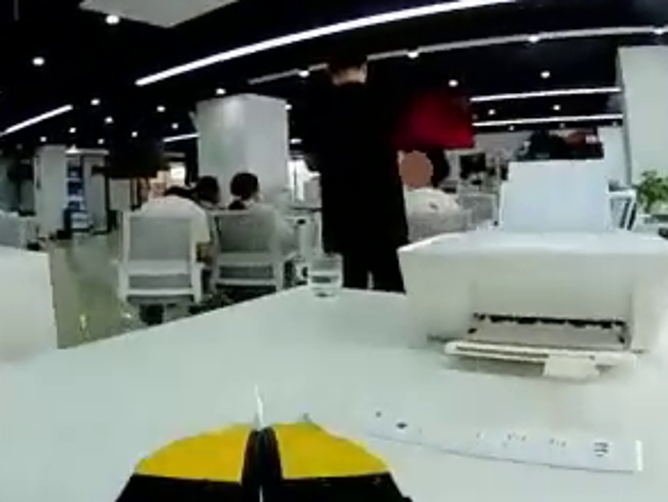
From where the picture was taken, the spot at pixel (x=493, y=446) is about 40 cm away.
From the viewpoint of this photo, the spot at pixel (x=153, y=332) is 77 cm away.
The camera is separated from the spot at pixel (x=67, y=112) by 448 cm.
The distance from the spot at pixel (x=153, y=332) to the spot at pixel (x=557, y=452) is 65 cm.
